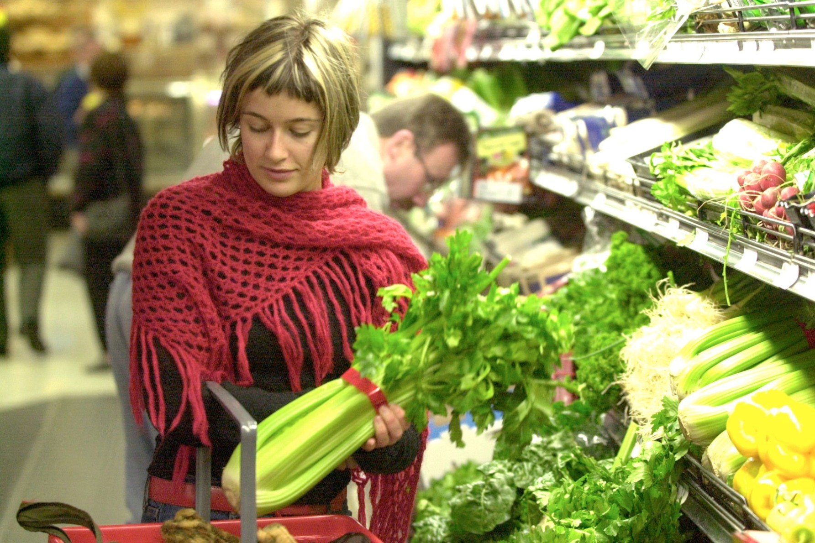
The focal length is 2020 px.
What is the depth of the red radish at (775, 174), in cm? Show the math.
Endpoints: (760, 173), (786, 173)
True span ≈ 3.6 cm
Span in pixels = 786 - 760 = 26 px
Distance from the camera = focal length * true span / span in pixels = 2020 * 3.6 / 26 = 279.7 cm
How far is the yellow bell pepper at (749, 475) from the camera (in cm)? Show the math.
Endpoints: (759, 459), (736, 491)
True span ≈ 5.4 cm
Span in pixels = sqrt((759 - 736)^2 + (491 - 459)^2) = 39 px
Distance from the camera = focal length * true span / span in pixels = 2020 * 5.4 / 39 = 279.7 cm
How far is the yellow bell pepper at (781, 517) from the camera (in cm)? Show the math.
Endpoints: (792, 501), (770, 528)
True span ≈ 4.6 cm
Span in pixels = sqrt((792 - 770)^2 + (528 - 501)^2) = 35 px
Distance from the camera = focal length * true span / span in pixels = 2020 * 4.6 / 35 = 265.5 cm
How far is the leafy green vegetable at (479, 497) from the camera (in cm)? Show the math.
Endpoints: (483, 464), (483, 534)
True span ≈ 11.5 cm
Span in pixels = 534 - 464 = 70 px
Distance from the camera = focal length * true span / span in pixels = 2020 * 11.5 / 70 = 331.9 cm
